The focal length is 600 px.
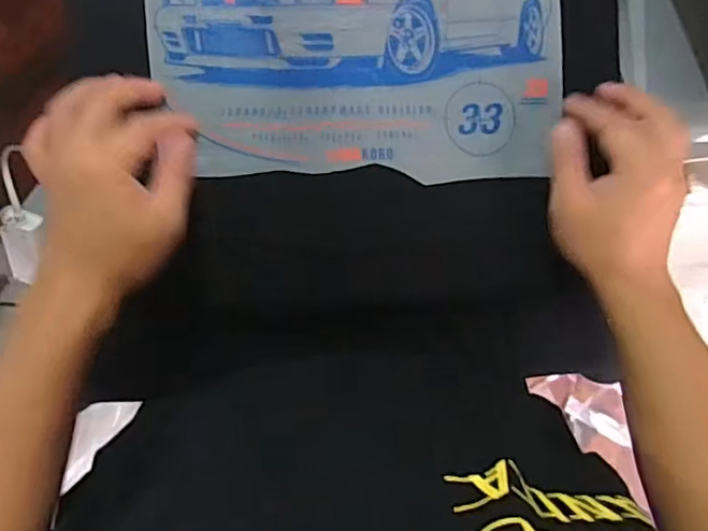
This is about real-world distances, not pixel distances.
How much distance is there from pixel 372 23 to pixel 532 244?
0.659 ft

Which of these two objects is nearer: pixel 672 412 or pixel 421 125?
pixel 672 412

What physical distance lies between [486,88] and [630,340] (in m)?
0.197

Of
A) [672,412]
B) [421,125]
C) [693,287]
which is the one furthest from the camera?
[693,287]

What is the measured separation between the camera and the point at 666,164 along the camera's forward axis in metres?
0.396

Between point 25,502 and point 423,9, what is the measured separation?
0.396 meters

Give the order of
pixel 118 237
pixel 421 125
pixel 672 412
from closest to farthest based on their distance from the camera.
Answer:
pixel 118 237, pixel 672 412, pixel 421 125

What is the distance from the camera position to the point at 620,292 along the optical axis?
0.406 m

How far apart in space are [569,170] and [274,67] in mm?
218

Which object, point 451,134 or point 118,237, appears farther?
point 451,134

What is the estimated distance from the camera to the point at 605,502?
0.996 feet

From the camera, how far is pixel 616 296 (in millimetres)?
407

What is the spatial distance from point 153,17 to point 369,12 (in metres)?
0.154

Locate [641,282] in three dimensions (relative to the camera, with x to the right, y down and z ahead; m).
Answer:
(0.181, 0.007, 0.397)

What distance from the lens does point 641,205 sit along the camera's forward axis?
1.288 feet

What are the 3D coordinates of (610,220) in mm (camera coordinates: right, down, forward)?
(164, -32, 399)

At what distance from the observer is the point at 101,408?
1.503 feet

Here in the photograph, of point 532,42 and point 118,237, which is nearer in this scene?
point 118,237

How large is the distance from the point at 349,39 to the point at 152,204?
185mm

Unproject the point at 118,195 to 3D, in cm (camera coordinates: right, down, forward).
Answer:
(-14.1, -4.4, 35.1)

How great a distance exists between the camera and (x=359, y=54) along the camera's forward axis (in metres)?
0.424

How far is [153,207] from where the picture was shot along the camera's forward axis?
14.15 inches

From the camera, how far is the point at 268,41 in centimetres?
41.3
